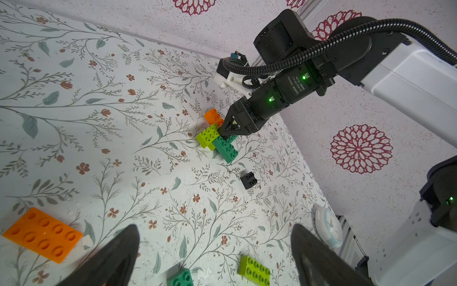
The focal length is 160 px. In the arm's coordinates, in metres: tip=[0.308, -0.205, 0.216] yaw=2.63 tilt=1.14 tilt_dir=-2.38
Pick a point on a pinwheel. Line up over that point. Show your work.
Pinwheel: at (224, 147)
Where the gripper would land: (142, 246)
Offset right in the image ≈ 0.132 m
Offset up in the image ≈ 0.191 m
Image right, in the arm's axes = (cos(yaw), sin(yaw)) = (cos(2.63), sin(2.63)) = (-0.872, 0.490)
Image up, in the arm's axes = (-sin(yaw), cos(yaw)) = (-0.490, -0.872)
Move = offset right × image right + offset up × image up = 0.132 × (-0.872, 0.490) + 0.191 × (-0.490, -0.872) = (-0.209, -0.102) m
Target = tip + move = (0.308, -0.205) + (-0.209, -0.102) = (0.099, -0.307) m
Distance to move = √((-0.209)² + (-0.102)²) = 0.233 m
Lined up before moving (within 0.02 m)? 0.233 ≥ 0.02, so no
